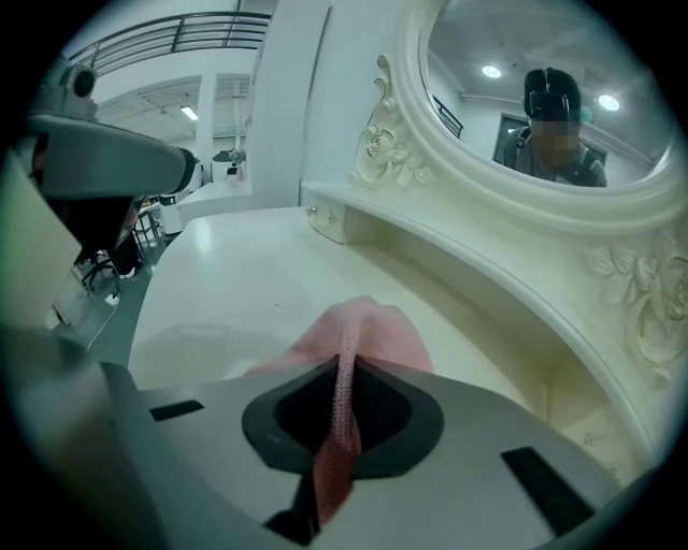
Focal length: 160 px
Q: I'm checking: pixel [490, 242] further than 5 inches from the camera?
A: yes
Q: Estimate the distance between the camera and pixel [290, 278]. (Unit: inches)
A: approximately 7.8 inches
Q: Are the camera and pixel [381, 135] separated by more than 7 inches?
A: yes
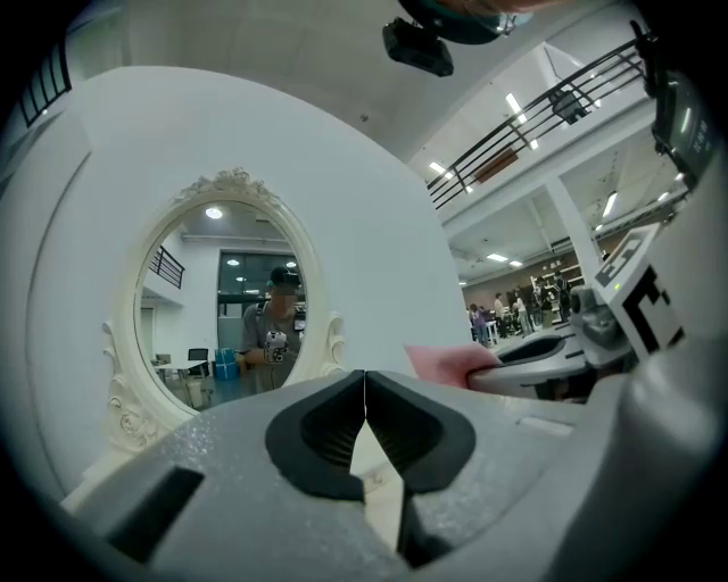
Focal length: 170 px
Q: I'm checking: pixel [365, 374] further than 7.8 inches from the camera?
A: no
Q: Estimate the distance between the camera and the cloth at pixel [449, 362]. (Unit: inches)
A: approximately 5.7 inches
Q: Are the camera and pixel [482, 362] separated by more than 3 inches?
A: yes
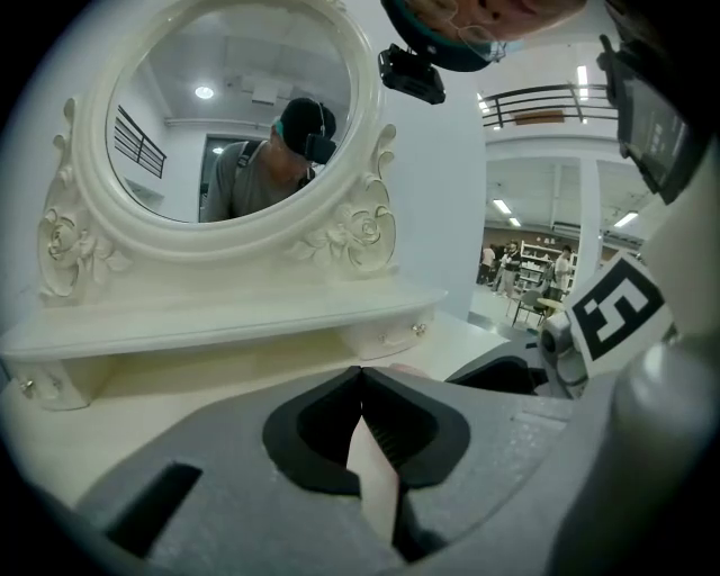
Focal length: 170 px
Q: I'm checking: pixel [406, 205] further than 12 inches from the camera?
A: yes
Q: Estimate the distance between the camera and the raised shelf at pixel [224, 322]. (Unit: inches)
A: approximately 6.1 inches
Q: Are the camera and pixel [242, 313] separated by more than 20 inches?
A: no
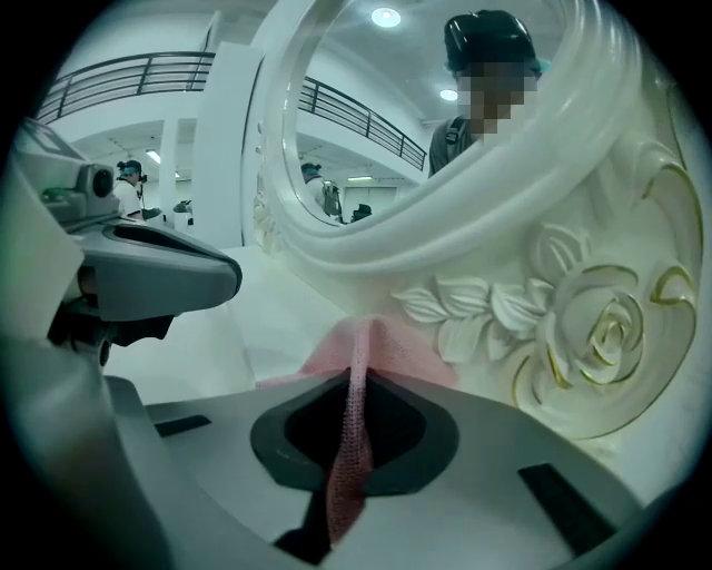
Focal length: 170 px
Q: I'm checking: the pink cloth at pixel [378, 343] further than 2 inches from the camera?
A: yes
Q: Estimate the distance between the camera and pixel [461, 241]. (Unit: inches)
A: approximately 2.8 inches
Q: Are the camera and pixel [386, 272] separated by more than 2 inches?
A: yes
